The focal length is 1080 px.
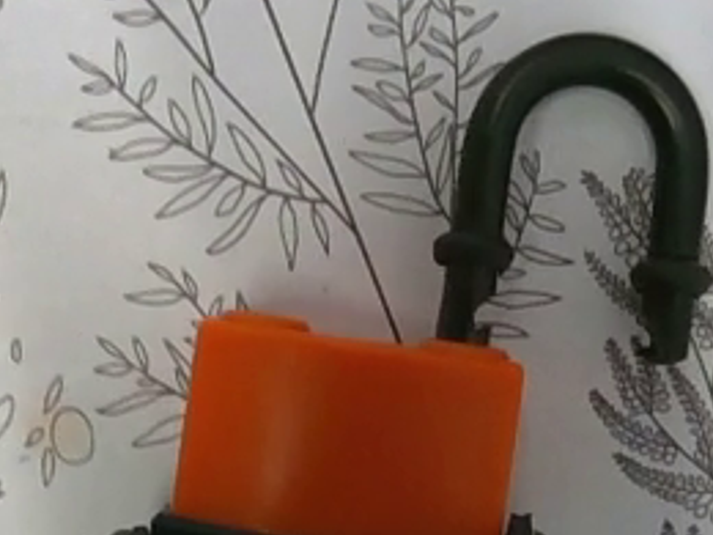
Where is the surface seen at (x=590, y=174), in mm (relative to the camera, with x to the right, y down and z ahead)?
(31, -12, 147)

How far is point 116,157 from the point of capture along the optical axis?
153 millimetres

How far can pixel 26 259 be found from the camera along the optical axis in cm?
15.4

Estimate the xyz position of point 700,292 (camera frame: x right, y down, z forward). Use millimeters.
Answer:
(45, 3, 142)

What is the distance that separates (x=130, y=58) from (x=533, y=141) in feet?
0.184

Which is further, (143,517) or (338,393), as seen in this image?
(143,517)

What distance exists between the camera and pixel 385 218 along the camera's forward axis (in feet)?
0.491

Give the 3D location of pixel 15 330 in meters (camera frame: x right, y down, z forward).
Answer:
(-0.049, 0.009, 0.154)

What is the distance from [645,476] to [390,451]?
1.58 inches

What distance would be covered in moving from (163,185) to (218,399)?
0.034 metres

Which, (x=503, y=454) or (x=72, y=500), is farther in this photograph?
(x=72, y=500)

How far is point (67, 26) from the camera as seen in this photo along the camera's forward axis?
0.153 m

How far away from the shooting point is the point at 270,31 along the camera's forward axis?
0.494ft

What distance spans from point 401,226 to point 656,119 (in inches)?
1.41

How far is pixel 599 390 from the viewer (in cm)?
14.7

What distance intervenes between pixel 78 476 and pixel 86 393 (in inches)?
0.48

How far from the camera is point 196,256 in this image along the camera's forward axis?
0.498ft

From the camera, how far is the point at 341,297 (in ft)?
0.493

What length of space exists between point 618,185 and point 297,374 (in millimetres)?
51

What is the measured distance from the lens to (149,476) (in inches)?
6.02

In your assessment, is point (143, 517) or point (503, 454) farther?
point (143, 517)
